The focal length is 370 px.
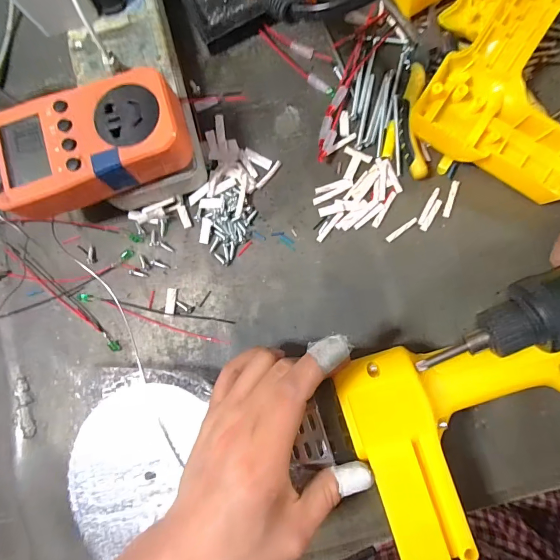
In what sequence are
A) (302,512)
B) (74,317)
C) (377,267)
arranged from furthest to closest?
(74,317)
(377,267)
(302,512)

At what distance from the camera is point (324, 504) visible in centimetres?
19.8

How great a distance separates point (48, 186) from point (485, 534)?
41.6cm

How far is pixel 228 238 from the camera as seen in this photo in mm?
281

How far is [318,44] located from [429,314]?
0.23 m

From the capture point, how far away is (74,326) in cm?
29.2

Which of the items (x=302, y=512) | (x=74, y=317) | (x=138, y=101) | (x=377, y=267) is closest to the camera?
(x=302, y=512)

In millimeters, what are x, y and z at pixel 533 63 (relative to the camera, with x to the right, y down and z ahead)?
(192, -164, 264)

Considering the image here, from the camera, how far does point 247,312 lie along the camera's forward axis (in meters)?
0.28

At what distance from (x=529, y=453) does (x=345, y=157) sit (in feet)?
0.81

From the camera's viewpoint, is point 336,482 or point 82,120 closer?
point 336,482

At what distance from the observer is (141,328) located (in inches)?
11.17

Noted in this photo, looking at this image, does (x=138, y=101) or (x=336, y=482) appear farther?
(x=138, y=101)

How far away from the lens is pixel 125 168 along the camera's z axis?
9.30 inches

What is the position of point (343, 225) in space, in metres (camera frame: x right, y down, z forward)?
(0.048, -0.041, 0.272)

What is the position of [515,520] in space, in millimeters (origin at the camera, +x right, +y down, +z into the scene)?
(205, 208, 308)

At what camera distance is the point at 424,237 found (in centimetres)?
26.5

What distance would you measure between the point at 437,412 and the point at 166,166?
0.23 metres

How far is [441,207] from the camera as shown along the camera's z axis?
264mm

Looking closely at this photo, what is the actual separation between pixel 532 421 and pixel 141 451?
0.872ft

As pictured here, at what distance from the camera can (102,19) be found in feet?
0.94

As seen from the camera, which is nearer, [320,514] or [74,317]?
[320,514]

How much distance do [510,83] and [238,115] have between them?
0.20 m
